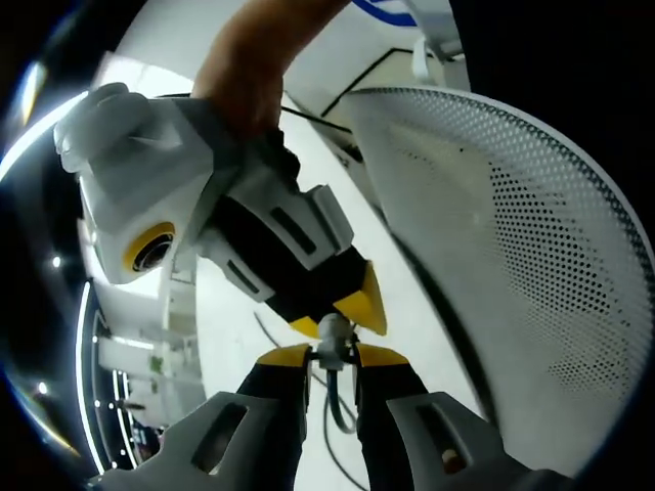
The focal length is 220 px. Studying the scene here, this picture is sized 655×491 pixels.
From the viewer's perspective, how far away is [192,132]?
0.057 metres

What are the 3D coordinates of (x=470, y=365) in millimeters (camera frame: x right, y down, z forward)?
(185, 157, 212)

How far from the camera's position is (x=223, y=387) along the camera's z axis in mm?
652

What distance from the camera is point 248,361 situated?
55.4cm

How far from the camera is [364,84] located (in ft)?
5.683

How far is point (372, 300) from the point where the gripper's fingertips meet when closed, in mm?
38

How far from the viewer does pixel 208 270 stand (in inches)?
40.87

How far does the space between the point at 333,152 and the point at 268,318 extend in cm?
45.9

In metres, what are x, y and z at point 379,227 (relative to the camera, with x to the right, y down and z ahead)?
(0.082, -0.034, 0.362)

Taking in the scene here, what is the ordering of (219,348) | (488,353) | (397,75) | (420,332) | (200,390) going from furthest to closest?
(397,75) → (200,390) → (219,348) → (420,332) → (488,353)

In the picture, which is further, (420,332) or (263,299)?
(420,332)

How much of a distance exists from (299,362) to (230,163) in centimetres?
8.8

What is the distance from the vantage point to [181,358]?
2.254 metres

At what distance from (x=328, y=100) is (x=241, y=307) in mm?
2235

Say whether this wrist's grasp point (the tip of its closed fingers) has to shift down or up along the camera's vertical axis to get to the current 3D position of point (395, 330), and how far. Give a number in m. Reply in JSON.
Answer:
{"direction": "down", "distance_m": 0.064}

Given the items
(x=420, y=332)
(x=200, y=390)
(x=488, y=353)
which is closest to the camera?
(x=488, y=353)

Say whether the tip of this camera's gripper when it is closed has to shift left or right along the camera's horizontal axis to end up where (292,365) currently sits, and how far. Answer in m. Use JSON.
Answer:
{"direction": "left", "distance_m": 0.020}

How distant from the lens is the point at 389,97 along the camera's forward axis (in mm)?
115

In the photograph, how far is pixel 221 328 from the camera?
2.455ft

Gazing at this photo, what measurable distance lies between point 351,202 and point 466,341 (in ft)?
1.059

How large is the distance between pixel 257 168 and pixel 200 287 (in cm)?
131.4

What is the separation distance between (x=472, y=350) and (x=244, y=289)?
283 millimetres

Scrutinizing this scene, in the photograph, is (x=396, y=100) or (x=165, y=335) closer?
(x=396, y=100)

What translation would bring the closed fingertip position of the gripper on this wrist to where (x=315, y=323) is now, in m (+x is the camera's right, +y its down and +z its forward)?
(-0.012, -0.014, 0.006)

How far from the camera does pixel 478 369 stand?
0.202 meters

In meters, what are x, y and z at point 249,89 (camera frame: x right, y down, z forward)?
(-0.042, -0.081, 0.083)

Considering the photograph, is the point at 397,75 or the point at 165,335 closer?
the point at 397,75
